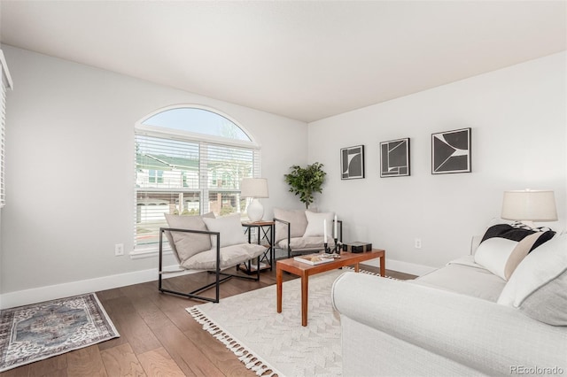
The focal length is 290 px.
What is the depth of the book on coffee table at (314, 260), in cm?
260.0
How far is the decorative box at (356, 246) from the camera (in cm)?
304.1
